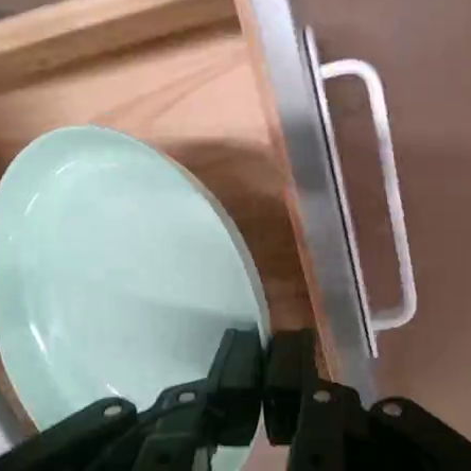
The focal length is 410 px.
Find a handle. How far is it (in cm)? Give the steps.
Pixel: (387, 319)
Opposite edges: (343, 59), (397, 326)
Span in the image = √((397 − 343)² + (326 − 59)²) = 272 px
True span ≈ 16.6 cm
Distance from the camera = focal length × true span ÷ span in the image = 410 × 16.6 ÷ 272 = 25.0 cm
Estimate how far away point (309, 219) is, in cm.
19.8
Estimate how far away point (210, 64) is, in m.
0.294
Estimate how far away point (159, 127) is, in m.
0.315
